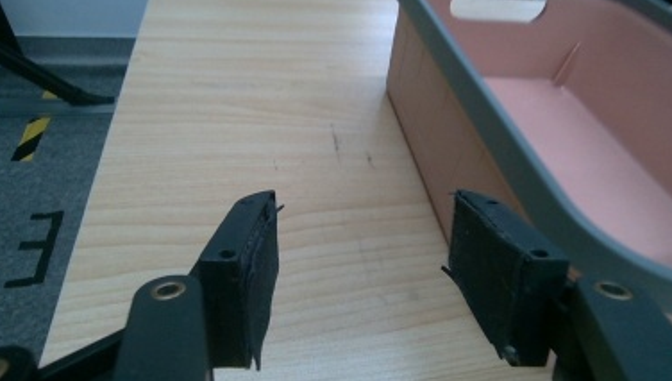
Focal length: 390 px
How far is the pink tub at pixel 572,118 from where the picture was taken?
0.330 m
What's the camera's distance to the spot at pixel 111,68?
1.294 m
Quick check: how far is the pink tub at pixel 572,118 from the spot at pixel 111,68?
1.404 m
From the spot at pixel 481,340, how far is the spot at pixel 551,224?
0.084 m
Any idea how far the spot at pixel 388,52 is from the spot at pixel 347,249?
0.236 m
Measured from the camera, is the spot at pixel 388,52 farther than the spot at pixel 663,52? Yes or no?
yes
